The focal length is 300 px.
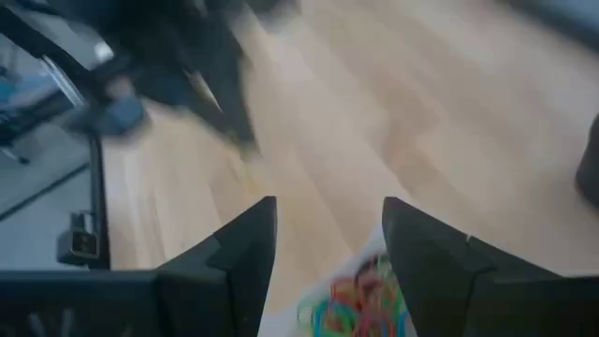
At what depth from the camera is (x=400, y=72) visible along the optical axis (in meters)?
0.45

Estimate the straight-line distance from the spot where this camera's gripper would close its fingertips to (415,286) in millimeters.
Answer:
38

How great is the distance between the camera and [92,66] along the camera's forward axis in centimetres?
71.8

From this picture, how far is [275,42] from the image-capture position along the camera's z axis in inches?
22.81

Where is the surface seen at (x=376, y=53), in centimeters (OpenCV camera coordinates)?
(12.7, -18.0, 48.5)

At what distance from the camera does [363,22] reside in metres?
0.53

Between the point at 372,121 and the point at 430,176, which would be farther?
the point at 372,121

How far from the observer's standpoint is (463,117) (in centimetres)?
38.5

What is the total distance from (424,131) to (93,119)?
35.9 centimetres

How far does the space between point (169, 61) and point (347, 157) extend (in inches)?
10.70

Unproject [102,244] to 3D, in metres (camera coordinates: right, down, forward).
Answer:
(-0.303, 0.123, 0.463)

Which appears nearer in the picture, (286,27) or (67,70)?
(286,27)

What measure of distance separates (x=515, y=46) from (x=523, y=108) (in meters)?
0.11

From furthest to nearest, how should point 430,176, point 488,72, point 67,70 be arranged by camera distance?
point 67,70 > point 488,72 > point 430,176

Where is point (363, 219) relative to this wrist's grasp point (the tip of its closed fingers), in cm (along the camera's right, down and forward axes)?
(6.8, 4.6, 25.2)

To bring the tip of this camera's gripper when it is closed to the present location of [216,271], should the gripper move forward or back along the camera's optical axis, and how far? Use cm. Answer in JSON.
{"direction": "back", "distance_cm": 5.0}

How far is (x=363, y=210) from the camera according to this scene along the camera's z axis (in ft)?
1.21

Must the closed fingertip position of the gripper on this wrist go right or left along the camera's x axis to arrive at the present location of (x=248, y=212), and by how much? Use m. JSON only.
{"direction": "left", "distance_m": 0.026}

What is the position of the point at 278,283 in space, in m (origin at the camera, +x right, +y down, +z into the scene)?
(-0.023, 0.139, 0.356)

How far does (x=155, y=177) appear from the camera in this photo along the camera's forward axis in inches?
19.87

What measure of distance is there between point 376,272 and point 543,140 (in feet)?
0.80

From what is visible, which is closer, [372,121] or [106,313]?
[106,313]

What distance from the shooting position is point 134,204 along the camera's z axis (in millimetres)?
491

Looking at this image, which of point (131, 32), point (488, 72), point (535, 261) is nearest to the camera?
point (131, 32)

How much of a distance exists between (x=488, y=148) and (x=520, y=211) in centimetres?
8.1

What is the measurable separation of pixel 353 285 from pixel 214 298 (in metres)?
0.28

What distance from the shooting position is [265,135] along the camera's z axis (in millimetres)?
475
